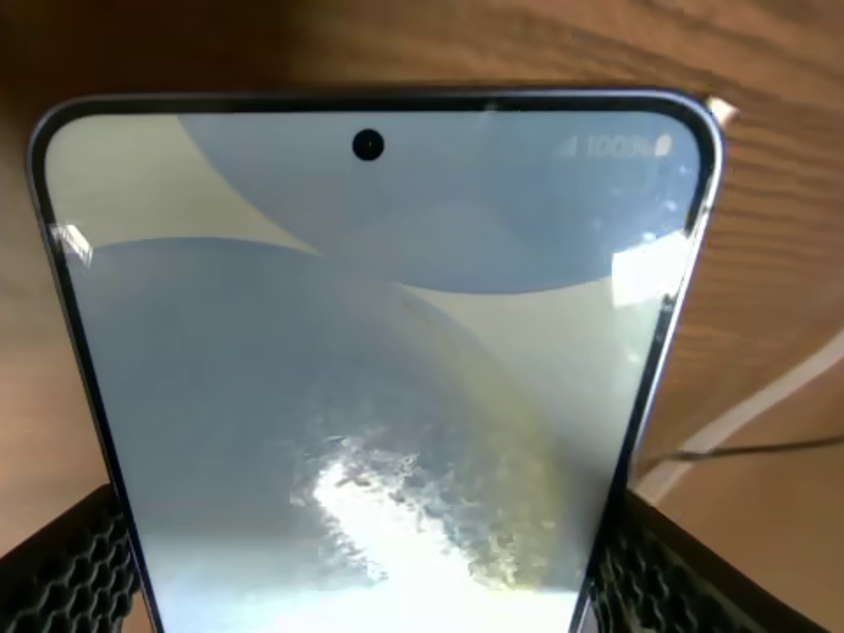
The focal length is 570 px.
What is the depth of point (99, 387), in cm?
7.7
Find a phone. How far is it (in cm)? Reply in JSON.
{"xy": [364, 352], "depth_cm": 7.3}
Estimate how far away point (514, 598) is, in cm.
9.2
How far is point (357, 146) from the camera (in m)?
0.062
